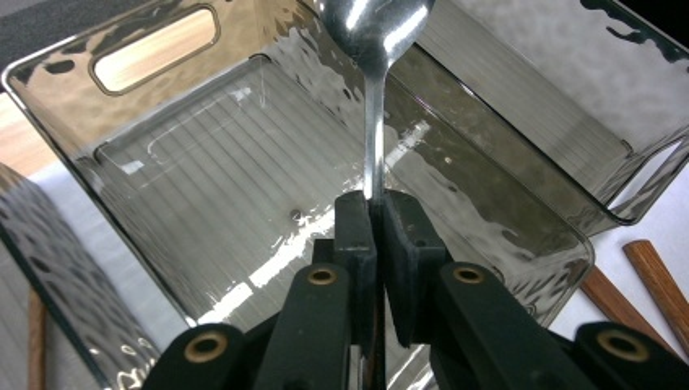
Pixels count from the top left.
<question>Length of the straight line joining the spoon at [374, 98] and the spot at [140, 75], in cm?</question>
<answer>20.3 cm.</answer>
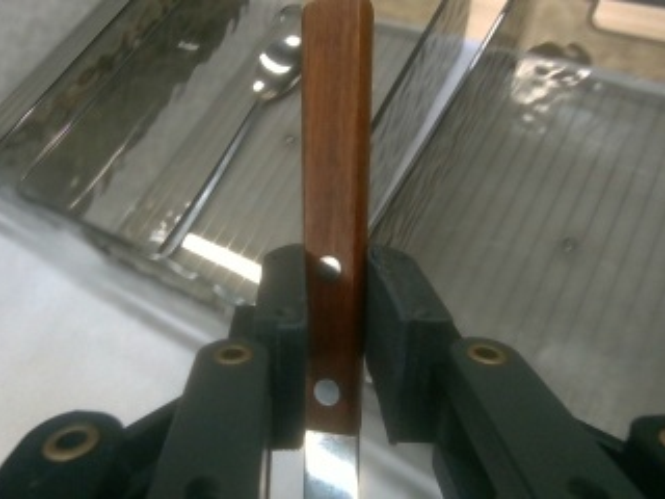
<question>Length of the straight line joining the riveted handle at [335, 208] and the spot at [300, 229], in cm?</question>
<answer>18.9 cm.</answer>
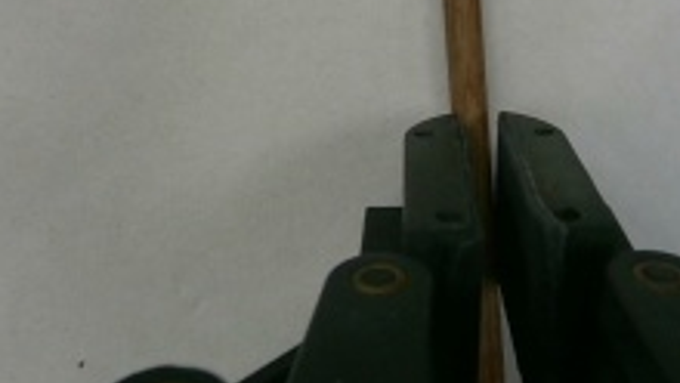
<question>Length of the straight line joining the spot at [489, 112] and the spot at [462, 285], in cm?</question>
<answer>4.4 cm.</answer>
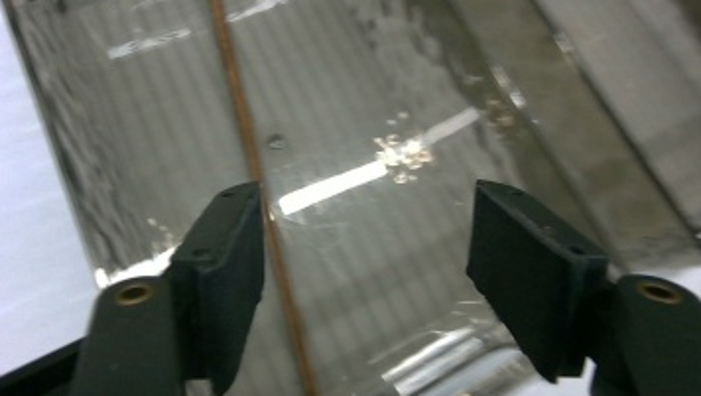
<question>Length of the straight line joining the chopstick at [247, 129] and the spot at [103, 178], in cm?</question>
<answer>7.4 cm.</answer>
